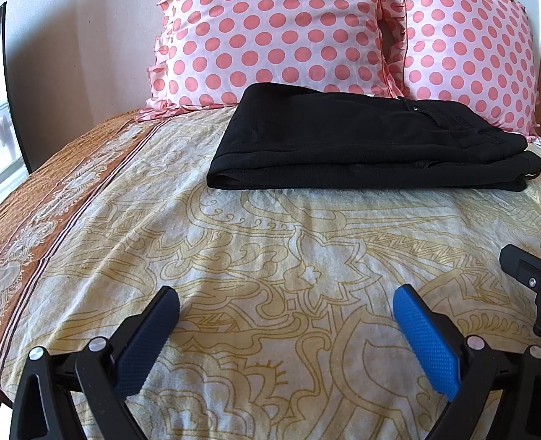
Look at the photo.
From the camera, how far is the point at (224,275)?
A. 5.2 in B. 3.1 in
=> A. 5.2 in
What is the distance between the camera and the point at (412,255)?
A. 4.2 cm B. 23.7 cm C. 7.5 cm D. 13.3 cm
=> D. 13.3 cm
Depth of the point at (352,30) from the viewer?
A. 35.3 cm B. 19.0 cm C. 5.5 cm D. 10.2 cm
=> A. 35.3 cm
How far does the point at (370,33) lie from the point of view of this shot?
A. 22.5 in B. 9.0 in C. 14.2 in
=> C. 14.2 in
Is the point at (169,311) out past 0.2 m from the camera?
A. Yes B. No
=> B. No
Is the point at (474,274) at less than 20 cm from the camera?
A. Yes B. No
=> A. Yes
